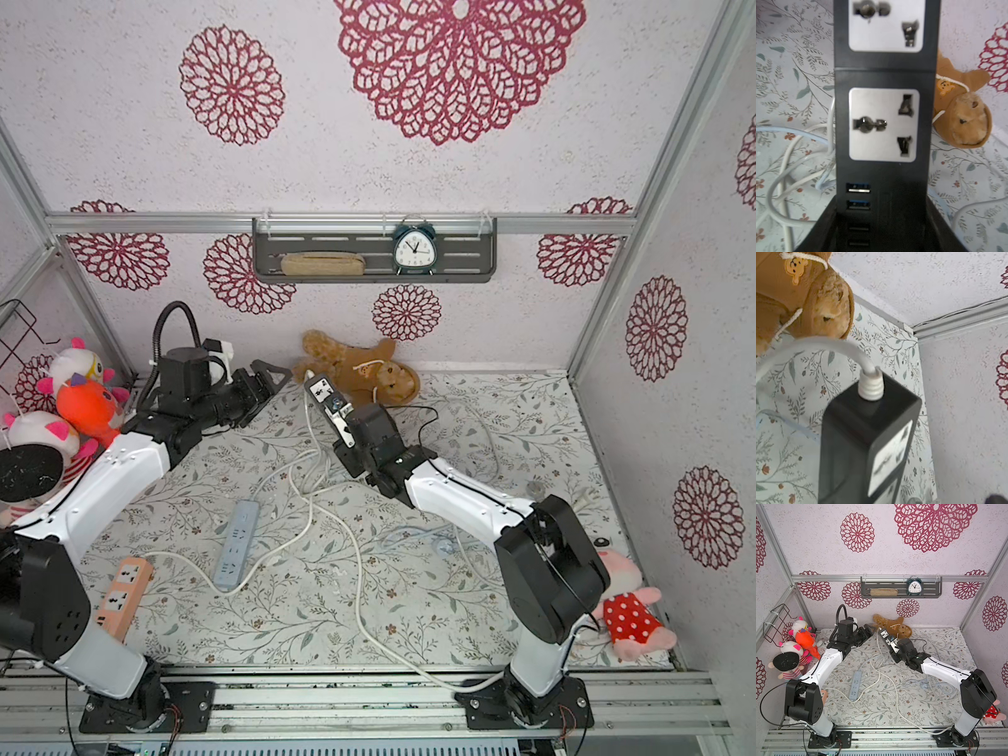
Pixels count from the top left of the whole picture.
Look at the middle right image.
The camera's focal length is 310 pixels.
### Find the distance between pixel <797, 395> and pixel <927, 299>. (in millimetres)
436 mm

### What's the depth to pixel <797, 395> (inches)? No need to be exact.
17 in

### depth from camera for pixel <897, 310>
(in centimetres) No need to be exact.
78 cm

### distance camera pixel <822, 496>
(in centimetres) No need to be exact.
18 cm

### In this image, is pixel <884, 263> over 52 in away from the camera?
no

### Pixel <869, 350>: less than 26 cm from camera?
no

